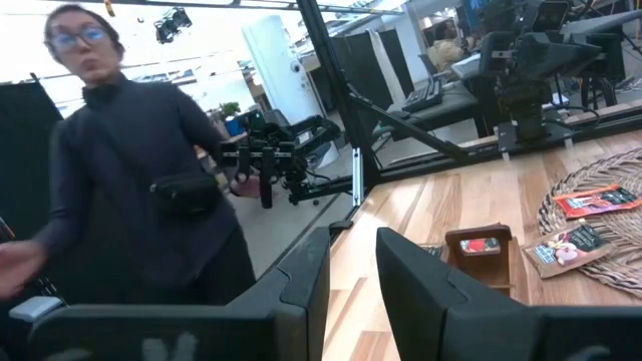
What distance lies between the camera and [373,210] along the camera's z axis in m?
0.699

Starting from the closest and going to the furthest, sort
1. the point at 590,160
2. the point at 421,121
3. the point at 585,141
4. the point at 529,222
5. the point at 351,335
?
the point at 351,335 → the point at 529,222 → the point at 590,160 → the point at 585,141 → the point at 421,121

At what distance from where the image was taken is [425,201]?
2.086 feet

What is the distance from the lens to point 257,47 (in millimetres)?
3947

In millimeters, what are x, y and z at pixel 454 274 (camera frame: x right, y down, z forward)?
(29, 20, 72)

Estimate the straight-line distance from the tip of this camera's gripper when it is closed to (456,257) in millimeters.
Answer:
297

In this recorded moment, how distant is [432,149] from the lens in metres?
0.852

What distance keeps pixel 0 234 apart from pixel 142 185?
725 mm

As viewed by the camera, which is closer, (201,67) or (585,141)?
(585,141)

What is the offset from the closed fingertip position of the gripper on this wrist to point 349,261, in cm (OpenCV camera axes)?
(3.4, 11.3, 43.7)

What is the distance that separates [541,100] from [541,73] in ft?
0.583

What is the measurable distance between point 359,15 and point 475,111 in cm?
353.4

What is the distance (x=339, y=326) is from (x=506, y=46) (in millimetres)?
469

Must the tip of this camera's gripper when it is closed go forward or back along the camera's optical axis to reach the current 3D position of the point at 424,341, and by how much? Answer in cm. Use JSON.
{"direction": "back", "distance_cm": 4.0}

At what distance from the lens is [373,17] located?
3.972m

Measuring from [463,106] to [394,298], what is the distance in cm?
106.7

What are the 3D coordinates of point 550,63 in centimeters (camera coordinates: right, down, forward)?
(31.6, -16.5, 45.0)

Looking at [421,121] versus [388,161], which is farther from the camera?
[421,121]

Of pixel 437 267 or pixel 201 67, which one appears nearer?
pixel 437 267

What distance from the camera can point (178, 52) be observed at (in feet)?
12.539

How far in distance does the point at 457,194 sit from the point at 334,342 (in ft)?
1.204

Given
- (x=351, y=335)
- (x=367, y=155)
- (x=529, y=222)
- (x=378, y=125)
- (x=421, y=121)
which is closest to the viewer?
(x=351, y=335)

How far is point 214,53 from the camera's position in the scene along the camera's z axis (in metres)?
4.048

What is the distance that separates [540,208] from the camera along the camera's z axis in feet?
1.523

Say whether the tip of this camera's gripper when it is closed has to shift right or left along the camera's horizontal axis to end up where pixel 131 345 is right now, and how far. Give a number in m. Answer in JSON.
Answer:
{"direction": "left", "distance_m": 0.032}

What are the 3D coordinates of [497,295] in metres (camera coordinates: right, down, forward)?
(0.034, 0.022, 0.063)

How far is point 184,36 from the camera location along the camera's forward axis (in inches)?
151.37
